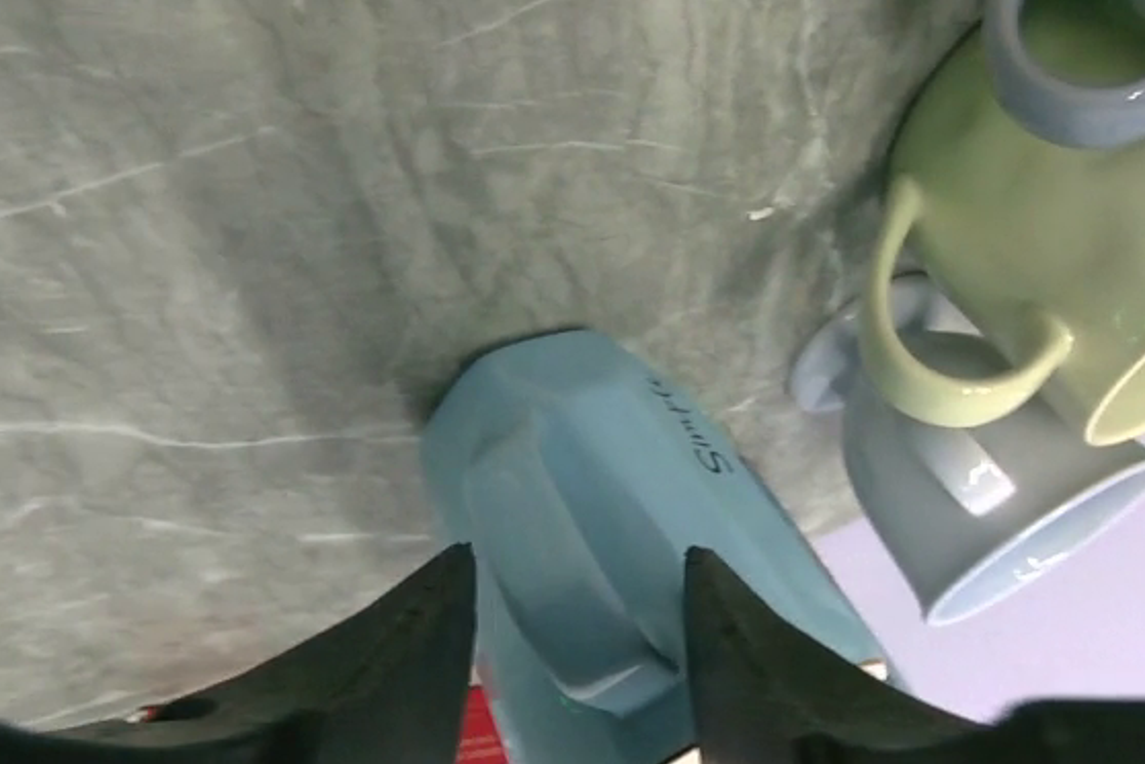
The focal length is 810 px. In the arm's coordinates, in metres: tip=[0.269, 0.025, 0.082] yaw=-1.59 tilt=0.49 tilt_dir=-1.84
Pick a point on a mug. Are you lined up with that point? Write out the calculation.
Mug: at (1094, 261)
Spot straight below the gripper: (577, 564)
Error right in the image ≈ 0.126 m
Error up in the image ≈ 0.015 m
Image right, in the arm's axes = (cos(yaw), sin(yaw)) = (cos(-1.59), sin(-1.59)) = (-0.019, -1.000)
Image up, in the arm's axes = (-sin(yaw), cos(yaw)) = (1.000, -0.019)
Move = error right × image right + error up × image up = 0.126 × (-0.019, -1.000) + 0.015 × (1.000, -0.019) = (0.013, -0.126) m
Target = tip + move = (0.269, 0.025) + (0.013, -0.126) = (0.282, -0.101) m
Length of the move = √(0.013² + (-0.126)²) = 0.127 m
Lined up (within 0.02 m)? 0.127 ≥ 0.02, so no
